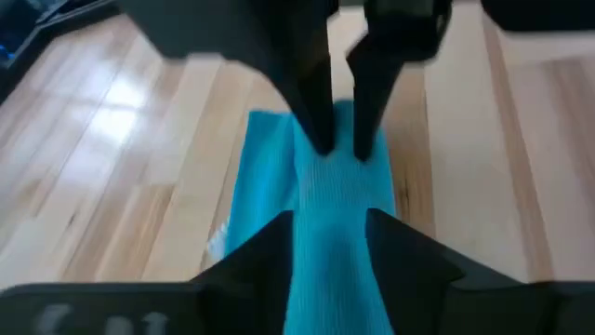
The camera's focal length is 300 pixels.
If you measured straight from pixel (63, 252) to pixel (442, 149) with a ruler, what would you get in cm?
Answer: 29.3
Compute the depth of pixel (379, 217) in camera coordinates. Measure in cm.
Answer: 9.6
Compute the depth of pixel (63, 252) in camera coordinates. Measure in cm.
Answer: 24.1
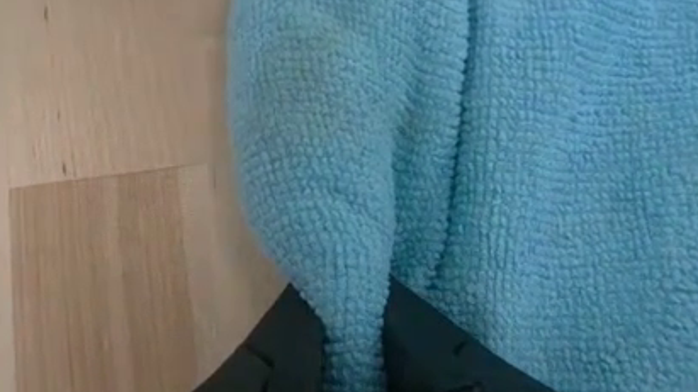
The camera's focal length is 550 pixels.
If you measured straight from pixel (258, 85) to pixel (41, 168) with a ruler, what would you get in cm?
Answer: 4.6
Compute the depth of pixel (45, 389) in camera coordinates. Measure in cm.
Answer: 9.6
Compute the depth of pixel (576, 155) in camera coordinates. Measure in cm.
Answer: 12.1
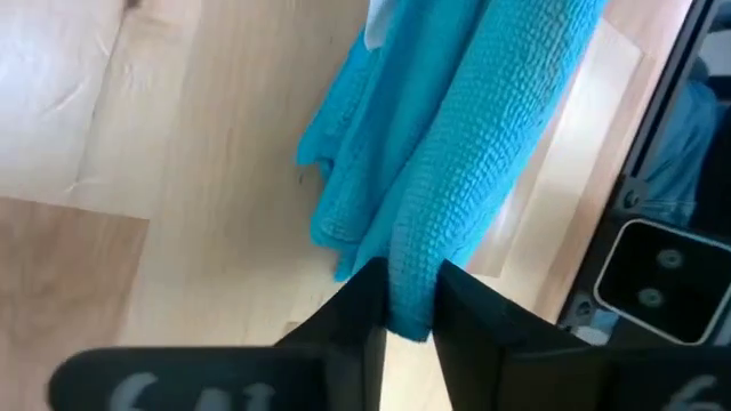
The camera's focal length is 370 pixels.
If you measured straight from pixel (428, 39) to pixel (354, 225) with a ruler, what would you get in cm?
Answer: 5.7
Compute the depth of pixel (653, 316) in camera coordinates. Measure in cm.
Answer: 16.3
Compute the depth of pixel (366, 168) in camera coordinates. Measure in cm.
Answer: 10.9
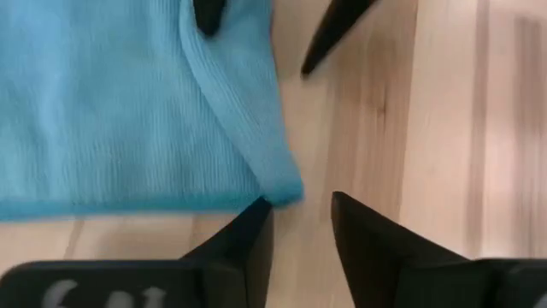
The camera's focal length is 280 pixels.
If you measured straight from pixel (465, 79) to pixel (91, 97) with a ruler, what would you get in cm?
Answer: 19.9
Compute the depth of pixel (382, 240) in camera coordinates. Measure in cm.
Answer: 6.6
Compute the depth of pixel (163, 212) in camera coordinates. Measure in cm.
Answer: 12.0
